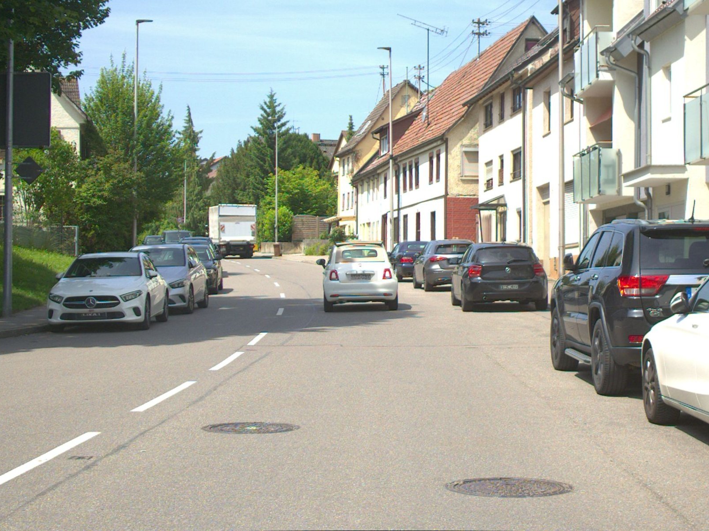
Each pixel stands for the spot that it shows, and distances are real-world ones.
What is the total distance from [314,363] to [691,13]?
14199 mm

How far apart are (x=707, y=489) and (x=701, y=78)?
2192cm

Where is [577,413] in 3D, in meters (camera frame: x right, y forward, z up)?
(2.08, 14.14, -1.37)

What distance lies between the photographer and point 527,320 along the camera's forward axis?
1150 inches

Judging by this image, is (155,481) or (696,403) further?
(696,403)

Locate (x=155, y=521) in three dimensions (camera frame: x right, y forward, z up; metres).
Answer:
(-1.10, 8.44, -1.41)

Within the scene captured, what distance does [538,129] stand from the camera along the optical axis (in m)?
51.1

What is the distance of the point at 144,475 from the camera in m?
10.1

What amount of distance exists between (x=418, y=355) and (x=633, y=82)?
16870mm

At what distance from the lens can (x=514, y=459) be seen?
11.1 m

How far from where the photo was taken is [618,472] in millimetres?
10402

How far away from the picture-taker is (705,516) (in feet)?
28.5

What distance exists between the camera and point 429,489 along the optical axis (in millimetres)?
9679

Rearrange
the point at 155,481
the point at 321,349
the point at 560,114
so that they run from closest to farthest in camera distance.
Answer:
the point at 155,481 → the point at 321,349 → the point at 560,114

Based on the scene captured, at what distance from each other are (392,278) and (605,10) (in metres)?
11.5

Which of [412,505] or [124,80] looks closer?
[412,505]

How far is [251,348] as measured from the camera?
22700 mm

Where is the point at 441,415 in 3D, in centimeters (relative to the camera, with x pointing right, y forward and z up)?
(80, 1387, -136)

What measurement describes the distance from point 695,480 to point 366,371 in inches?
347

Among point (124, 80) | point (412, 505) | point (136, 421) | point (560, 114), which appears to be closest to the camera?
point (412, 505)

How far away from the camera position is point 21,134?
30.1 m

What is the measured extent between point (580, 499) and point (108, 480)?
3.08 metres

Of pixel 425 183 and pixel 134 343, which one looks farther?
pixel 425 183
